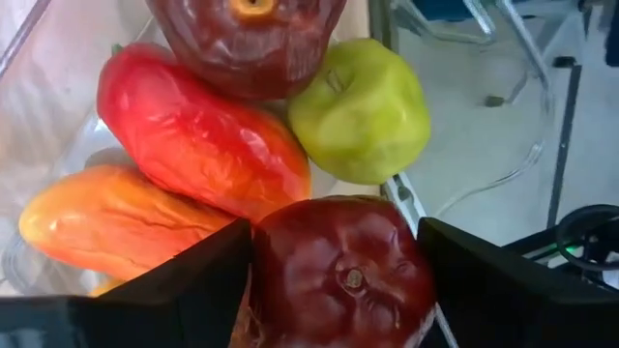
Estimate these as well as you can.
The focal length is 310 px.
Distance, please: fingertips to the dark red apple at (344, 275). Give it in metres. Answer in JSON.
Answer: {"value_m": 0.028}
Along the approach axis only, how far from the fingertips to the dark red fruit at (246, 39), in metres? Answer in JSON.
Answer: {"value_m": 0.022}
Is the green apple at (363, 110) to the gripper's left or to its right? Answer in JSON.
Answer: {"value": "right"}
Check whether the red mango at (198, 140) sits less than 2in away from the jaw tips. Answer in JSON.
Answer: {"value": false}
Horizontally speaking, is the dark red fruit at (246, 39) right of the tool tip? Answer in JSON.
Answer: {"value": false}
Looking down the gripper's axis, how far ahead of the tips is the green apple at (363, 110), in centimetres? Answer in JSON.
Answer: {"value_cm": 4.1}
